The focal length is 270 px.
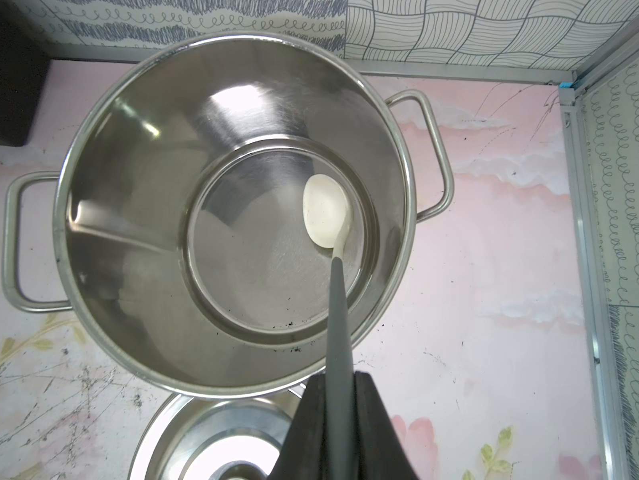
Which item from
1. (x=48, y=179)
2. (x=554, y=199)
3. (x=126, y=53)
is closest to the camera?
(x=48, y=179)

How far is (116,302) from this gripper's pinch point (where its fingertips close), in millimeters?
206

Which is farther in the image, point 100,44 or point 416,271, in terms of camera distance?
point 100,44

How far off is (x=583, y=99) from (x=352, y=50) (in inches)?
15.44

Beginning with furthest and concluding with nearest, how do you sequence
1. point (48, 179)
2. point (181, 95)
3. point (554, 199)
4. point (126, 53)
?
point (126, 53)
point (554, 199)
point (181, 95)
point (48, 179)

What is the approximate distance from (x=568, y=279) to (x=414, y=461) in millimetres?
300

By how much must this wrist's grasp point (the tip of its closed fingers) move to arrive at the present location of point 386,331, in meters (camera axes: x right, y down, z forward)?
(0.081, 0.062, 0.249)

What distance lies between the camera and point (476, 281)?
1.146 ft

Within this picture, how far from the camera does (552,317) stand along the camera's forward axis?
33.8cm

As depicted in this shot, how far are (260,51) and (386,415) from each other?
0.27 meters

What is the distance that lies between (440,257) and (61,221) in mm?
383

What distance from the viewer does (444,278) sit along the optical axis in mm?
352

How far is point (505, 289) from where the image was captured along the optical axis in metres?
0.35

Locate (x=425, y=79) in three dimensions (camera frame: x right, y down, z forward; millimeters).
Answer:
(164, -230, 396)

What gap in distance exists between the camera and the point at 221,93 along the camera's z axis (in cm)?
27.5

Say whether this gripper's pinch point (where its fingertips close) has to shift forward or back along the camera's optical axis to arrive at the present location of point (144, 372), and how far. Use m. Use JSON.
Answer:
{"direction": "forward", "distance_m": 0.090}

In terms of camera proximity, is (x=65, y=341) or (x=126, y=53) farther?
(x=126, y=53)

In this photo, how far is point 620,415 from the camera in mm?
351

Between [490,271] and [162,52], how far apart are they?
0.42 m

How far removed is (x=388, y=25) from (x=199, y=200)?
348 millimetres

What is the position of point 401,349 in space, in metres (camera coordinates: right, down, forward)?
(0.107, 0.130, 0.341)

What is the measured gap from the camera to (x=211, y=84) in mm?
263

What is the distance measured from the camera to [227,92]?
0.28 meters

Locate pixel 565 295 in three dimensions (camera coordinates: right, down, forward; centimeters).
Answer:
(33.3, 6.9, 34.1)

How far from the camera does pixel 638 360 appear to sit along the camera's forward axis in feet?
1.11

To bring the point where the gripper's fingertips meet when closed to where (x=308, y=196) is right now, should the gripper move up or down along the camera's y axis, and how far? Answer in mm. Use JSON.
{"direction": "up", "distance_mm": 95}
